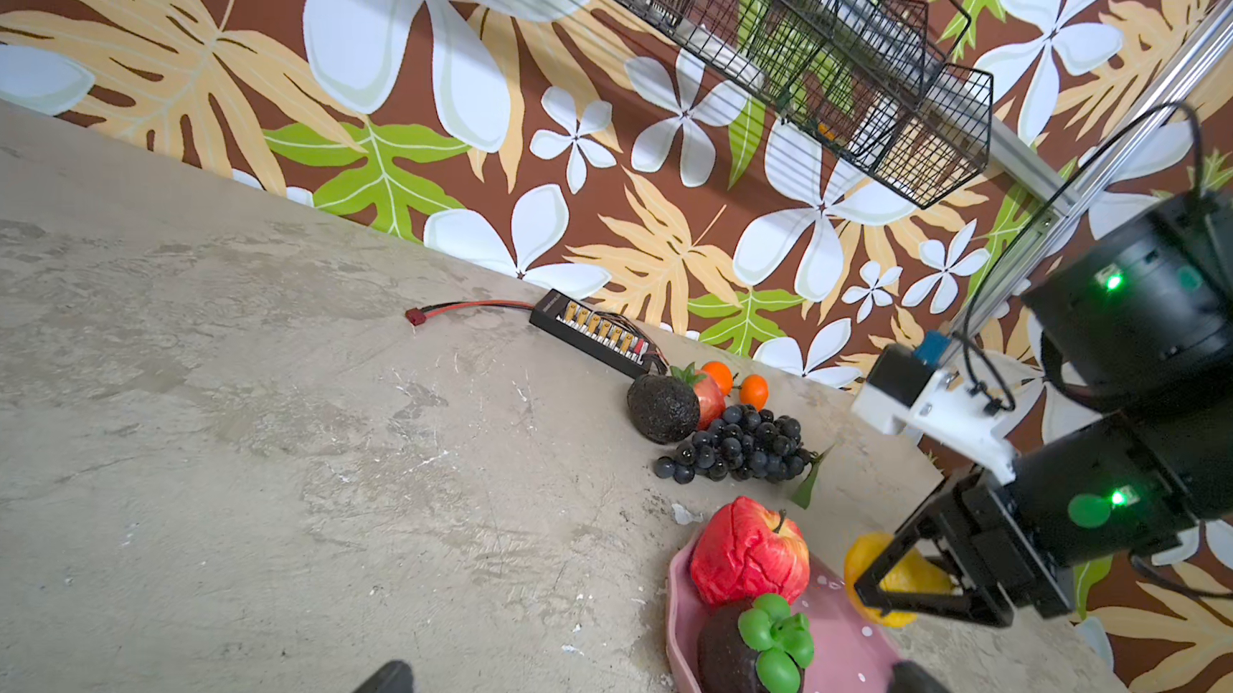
Measured across, the dark fruit seen at <660, 400> comes to 66 mm.
The dark fruit seen at <660, 400> lies at roughly 428 mm from the camera.
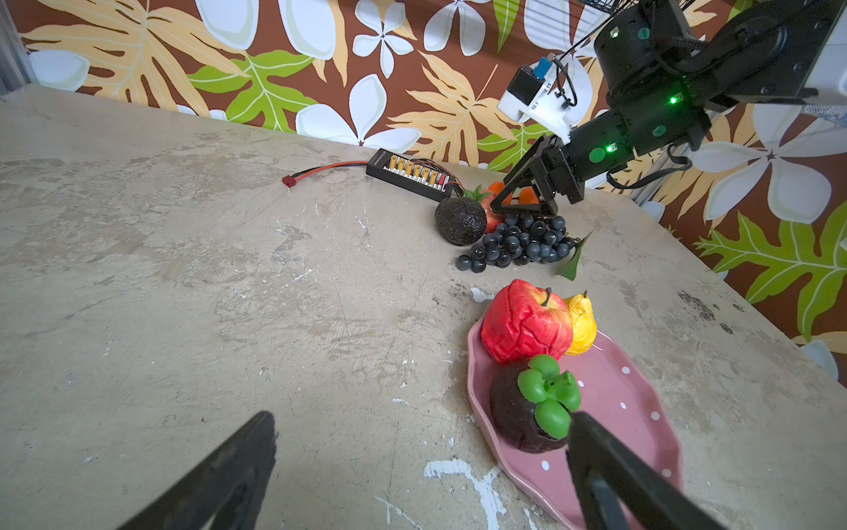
Measured across, the avocado comes to 64 mm.
The red apple seen at <527, 328> lies at roughly 237 mm from the camera.
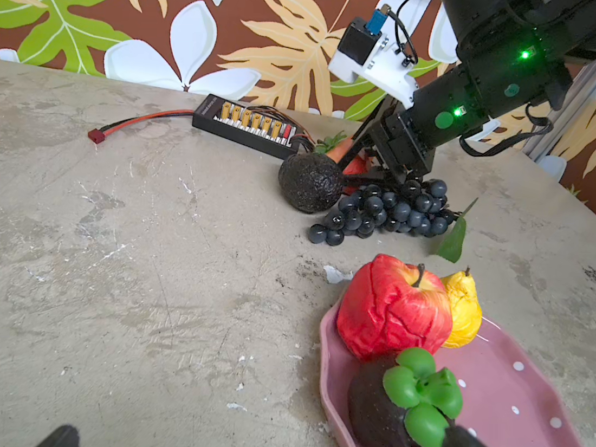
The pink dotted fruit bowl lies at roughly 277 mm from the camera.
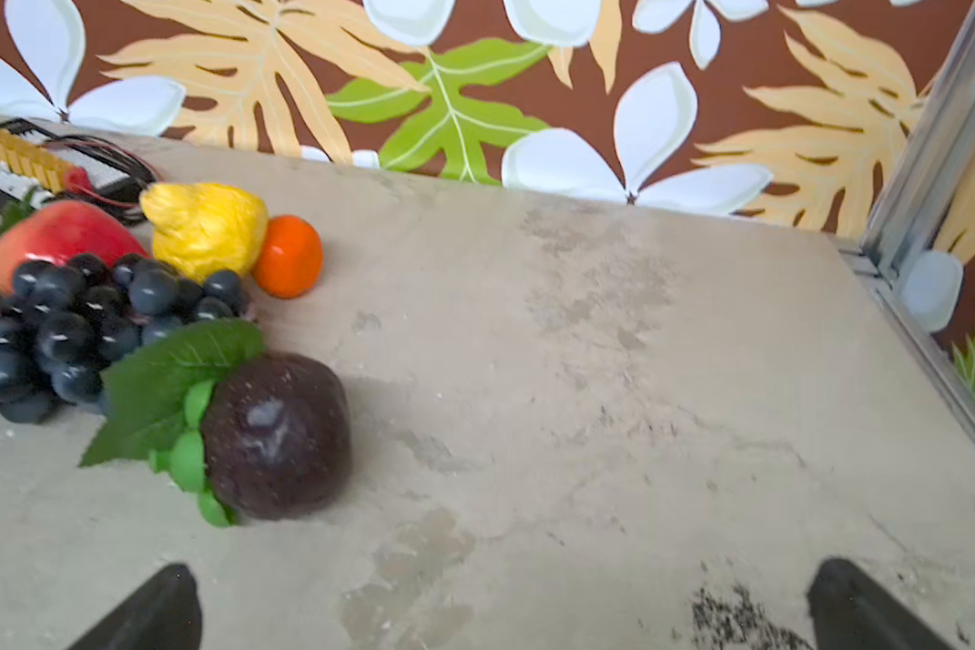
The dark brown fruit seen at <275, 427> lies at roughly 221 mm from the camera.
